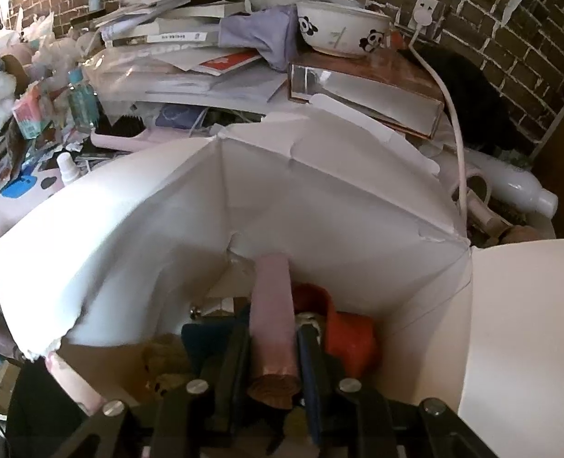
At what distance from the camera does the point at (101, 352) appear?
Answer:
The point at (101, 352) sits about 10.7 cm away.
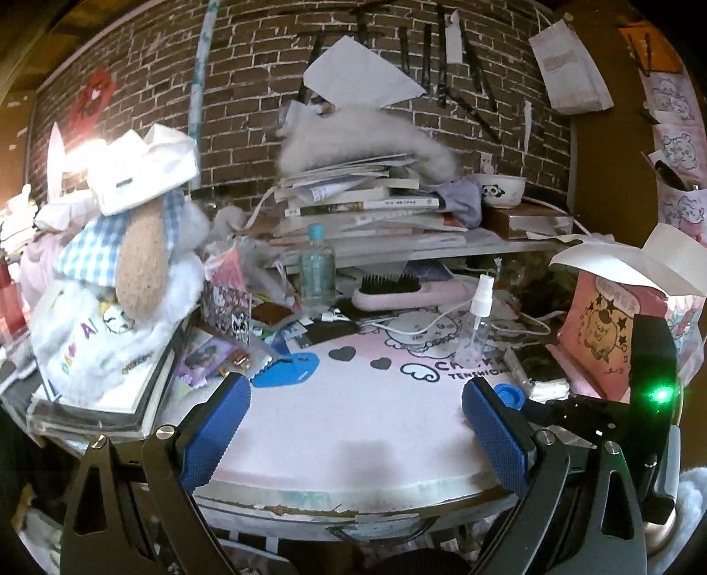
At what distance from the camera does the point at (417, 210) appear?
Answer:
The point at (417, 210) sits about 42.2 cm away.
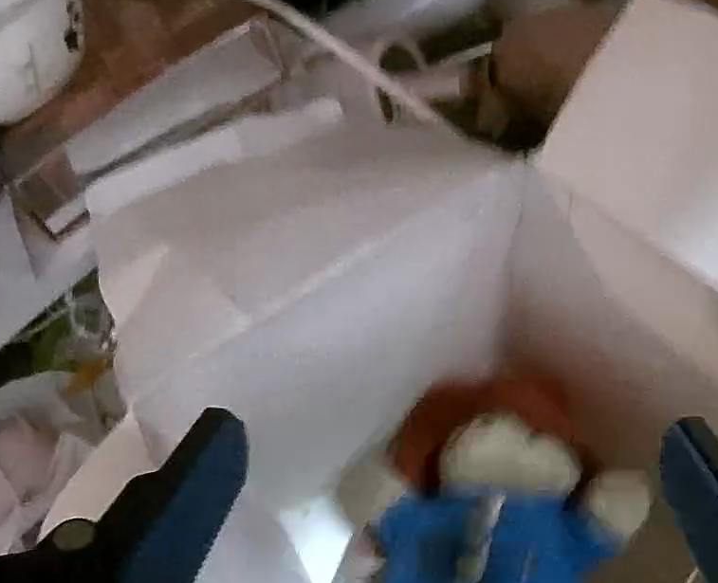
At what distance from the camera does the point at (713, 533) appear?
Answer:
The point at (713, 533) sits about 7.4 cm away.
